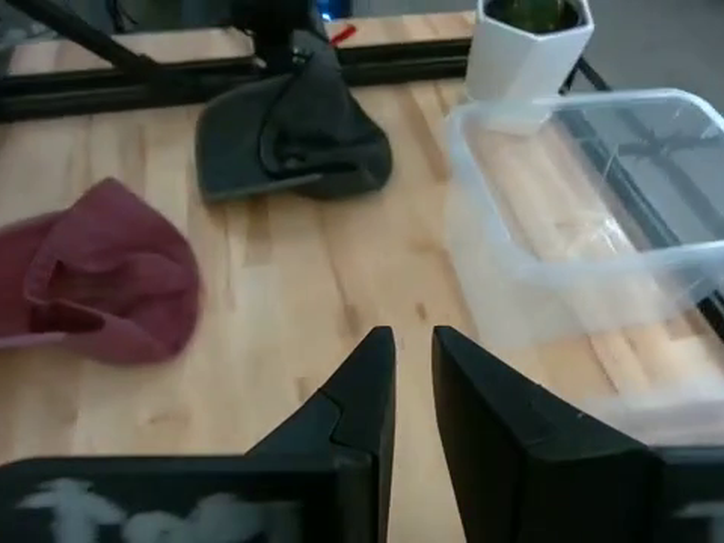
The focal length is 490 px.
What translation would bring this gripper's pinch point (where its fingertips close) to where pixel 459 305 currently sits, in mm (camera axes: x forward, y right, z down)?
(370, 82, 15)

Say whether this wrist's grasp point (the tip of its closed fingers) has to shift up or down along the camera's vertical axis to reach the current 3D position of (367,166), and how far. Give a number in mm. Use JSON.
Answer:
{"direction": "up", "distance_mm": 134}

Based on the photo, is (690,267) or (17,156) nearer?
(690,267)

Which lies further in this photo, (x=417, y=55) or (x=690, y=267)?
(x=417, y=55)

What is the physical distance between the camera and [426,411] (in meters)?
0.41

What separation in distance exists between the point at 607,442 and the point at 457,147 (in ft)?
1.17

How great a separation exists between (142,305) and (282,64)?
0.35 meters

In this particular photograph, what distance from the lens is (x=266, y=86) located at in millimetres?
574

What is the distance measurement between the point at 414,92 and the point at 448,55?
0.304 feet

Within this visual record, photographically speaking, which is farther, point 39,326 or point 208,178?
point 208,178

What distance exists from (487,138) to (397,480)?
0.30 metres

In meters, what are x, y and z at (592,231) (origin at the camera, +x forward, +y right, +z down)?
(0.540, 0.258, -0.045)

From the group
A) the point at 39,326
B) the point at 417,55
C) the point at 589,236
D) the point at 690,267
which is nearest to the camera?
the point at 690,267

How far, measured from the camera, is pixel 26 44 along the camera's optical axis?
70.9cm

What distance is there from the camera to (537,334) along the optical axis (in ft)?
1.47

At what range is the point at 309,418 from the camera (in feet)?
0.21

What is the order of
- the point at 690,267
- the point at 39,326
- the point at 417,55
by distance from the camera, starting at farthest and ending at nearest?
the point at 417,55 > the point at 39,326 > the point at 690,267

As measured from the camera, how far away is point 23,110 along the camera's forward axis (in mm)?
620

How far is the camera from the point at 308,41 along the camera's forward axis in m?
0.63

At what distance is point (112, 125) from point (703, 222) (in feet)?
2.23

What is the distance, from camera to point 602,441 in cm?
6.0

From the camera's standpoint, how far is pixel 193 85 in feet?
2.11

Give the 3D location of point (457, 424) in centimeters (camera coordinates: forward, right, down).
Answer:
(8.7, 1.7, 2.7)

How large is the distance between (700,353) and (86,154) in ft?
2.30

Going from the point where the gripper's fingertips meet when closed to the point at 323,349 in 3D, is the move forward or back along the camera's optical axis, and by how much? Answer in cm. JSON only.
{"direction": "forward", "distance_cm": 33.9}

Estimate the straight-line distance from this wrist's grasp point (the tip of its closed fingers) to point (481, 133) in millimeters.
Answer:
368

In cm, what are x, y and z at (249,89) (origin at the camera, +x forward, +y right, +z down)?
(57.1, -13.0, -21.1)
